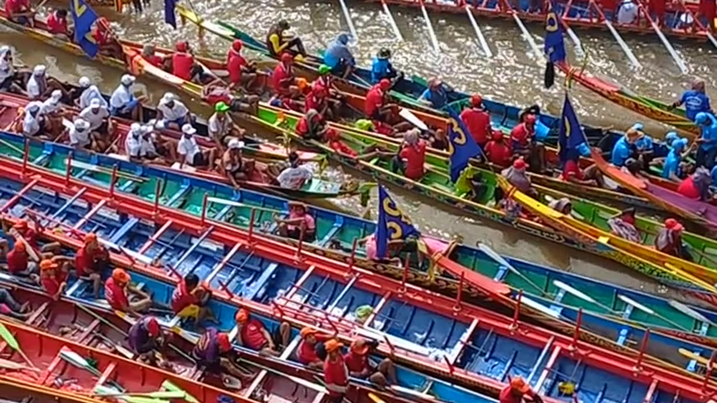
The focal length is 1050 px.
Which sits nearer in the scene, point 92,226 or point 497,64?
point 92,226

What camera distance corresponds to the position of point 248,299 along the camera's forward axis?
17875 millimetres

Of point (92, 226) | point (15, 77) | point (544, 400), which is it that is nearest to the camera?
point (544, 400)

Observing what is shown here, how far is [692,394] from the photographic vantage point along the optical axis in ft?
51.7

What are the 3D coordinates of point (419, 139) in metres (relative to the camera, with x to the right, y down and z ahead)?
(1.27, -1.29, 21.77)

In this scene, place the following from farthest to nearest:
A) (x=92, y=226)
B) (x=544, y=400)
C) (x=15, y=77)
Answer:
(x=15, y=77), (x=92, y=226), (x=544, y=400)

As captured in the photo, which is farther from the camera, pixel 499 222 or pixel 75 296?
pixel 499 222

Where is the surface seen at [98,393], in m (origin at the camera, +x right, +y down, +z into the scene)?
(-4.03, 2.98, 16.31)

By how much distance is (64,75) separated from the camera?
1074 inches

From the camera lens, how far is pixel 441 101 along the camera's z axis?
23484 mm

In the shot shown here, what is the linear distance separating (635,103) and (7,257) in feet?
44.0

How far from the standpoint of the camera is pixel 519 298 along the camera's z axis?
16.8 metres

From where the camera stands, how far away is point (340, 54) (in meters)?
24.6

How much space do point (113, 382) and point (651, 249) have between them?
9693 mm

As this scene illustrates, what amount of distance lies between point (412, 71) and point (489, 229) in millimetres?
7002

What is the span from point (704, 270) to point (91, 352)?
10483 millimetres

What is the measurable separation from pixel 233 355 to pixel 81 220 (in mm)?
4896

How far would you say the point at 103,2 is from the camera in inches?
1184

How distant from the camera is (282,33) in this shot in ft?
85.0

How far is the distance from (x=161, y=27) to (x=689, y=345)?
18069 millimetres

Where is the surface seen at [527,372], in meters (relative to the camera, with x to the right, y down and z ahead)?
(2.69, 2.73, 16.78)

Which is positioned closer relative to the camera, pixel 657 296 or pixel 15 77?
pixel 657 296

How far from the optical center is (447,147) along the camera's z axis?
22344mm
